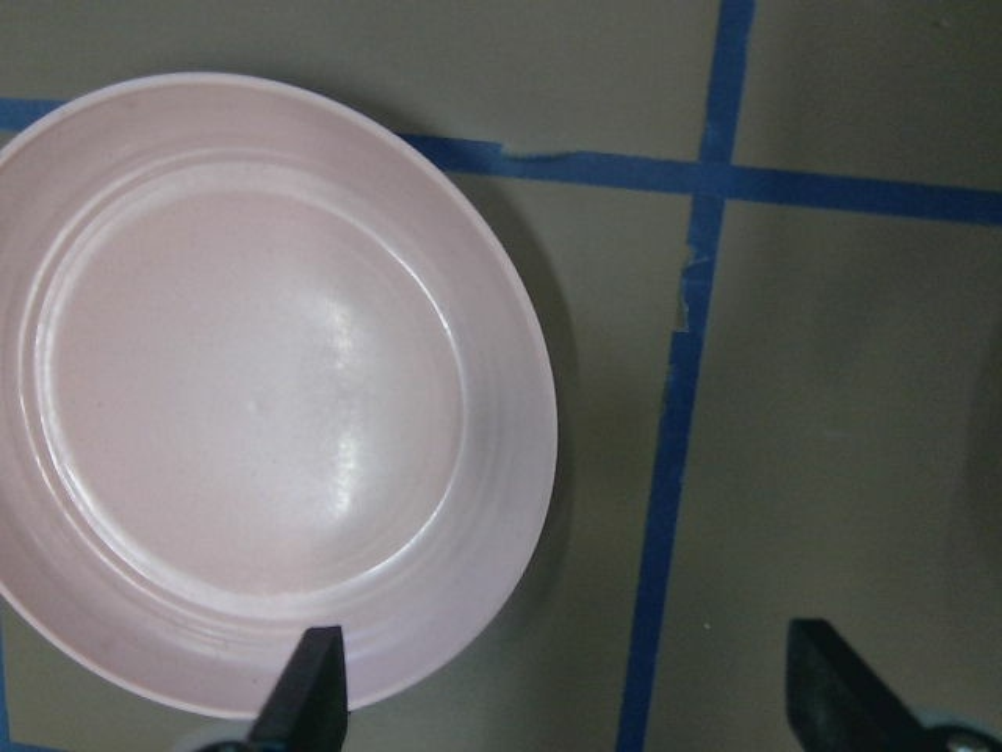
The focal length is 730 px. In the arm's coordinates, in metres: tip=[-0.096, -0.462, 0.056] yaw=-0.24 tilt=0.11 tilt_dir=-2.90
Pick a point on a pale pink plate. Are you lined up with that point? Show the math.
Pale pink plate: at (279, 415)
Spot straight below the gripper: (567, 509)
Gap right in the picture ≈ -0.096 m
Gap up in the picture ≈ 0.033 m
Picture right, in the arm's axes = (cos(yaw), sin(yaw)) = (cos(-0.24), sin(-0.24)) = (0.971, -0.238)
Picture up, in the arm's axes = (-sin(yaw), cos(yaw)) = (0.238, 0.971)
Move = gap right * picture right + gap up * picture up = -0.096 * (0.971, -0.238) + 0.033 * (0.238, 0.971) = (-0.085, 0.055) m
Goal = tip + move = (-0.096, -0.462) + (-0.085, 0.055) = (-0.181, -0.407) m
Length of the move = sqrt((-0.085)^2 + 0.055^2) = 0.101 m
Lined up (within 0.02 m)? 0.101 >= 0.02, so no
